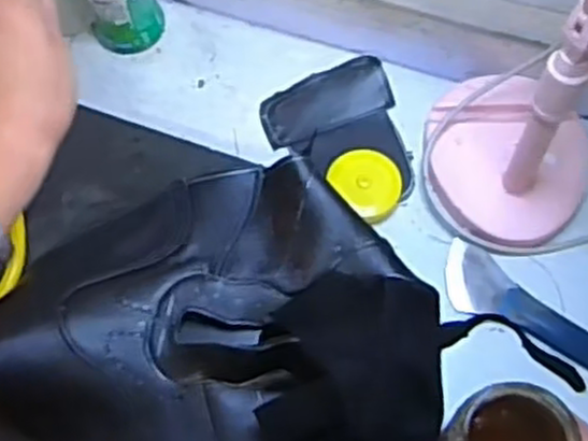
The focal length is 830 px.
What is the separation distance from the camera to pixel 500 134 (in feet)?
1.811

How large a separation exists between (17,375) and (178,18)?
1.001 ft

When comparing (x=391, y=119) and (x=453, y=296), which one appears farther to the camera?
(x=391, y=119)

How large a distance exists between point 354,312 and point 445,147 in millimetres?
146

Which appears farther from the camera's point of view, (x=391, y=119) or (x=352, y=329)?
(x=391, y=119)

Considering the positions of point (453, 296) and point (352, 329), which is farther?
point (453, 296)

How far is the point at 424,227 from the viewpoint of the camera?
553 millimetres

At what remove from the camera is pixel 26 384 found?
470 millimetres

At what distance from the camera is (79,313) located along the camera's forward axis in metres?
0.487

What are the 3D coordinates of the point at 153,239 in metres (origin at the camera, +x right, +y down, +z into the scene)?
(-0.087, 0.012, 0.515)

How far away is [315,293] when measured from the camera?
18.82 inches

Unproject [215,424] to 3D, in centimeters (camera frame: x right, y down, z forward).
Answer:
(-4.5, 11.8, 47.8)

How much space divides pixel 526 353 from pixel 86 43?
0.390 metres

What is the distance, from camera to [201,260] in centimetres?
50.9

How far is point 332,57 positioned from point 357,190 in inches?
4.79

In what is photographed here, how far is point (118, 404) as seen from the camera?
475 mm

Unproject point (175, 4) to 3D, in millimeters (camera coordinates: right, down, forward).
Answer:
(-92, -168, 650)

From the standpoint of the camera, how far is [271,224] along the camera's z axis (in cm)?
51.4

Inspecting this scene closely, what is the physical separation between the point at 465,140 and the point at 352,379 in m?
0.184

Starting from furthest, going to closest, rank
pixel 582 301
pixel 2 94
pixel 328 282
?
1. pixel 582 301
2. pixel 328 282
3. pixel 2 94

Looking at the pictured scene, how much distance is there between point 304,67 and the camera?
0.614 metres

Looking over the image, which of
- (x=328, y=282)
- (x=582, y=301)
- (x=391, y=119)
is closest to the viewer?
(x=328, y=282)

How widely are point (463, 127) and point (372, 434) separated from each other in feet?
0.702
